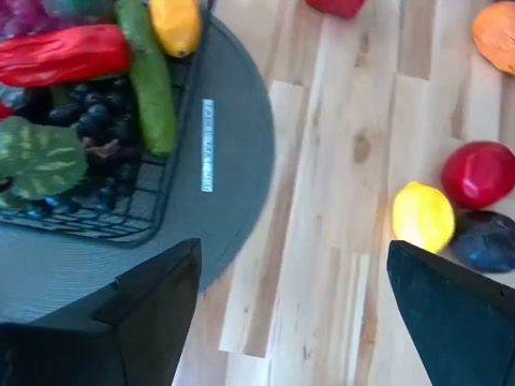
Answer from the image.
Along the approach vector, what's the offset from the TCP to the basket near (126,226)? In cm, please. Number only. 20.0
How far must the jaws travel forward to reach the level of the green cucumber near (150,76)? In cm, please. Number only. 23.3
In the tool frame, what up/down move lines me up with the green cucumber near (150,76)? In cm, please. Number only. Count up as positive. 5.0
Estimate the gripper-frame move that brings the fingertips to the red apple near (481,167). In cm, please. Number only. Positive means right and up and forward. [18.4, -2.9, 21.3]
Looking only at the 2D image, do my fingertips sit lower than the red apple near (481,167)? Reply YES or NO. YES.
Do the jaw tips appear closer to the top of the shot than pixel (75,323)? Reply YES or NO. YES.
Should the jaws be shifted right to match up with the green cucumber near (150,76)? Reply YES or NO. NO.
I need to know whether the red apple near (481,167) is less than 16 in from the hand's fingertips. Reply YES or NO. YES.
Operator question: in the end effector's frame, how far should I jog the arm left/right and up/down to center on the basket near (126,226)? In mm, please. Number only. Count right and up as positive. [-147, -83]
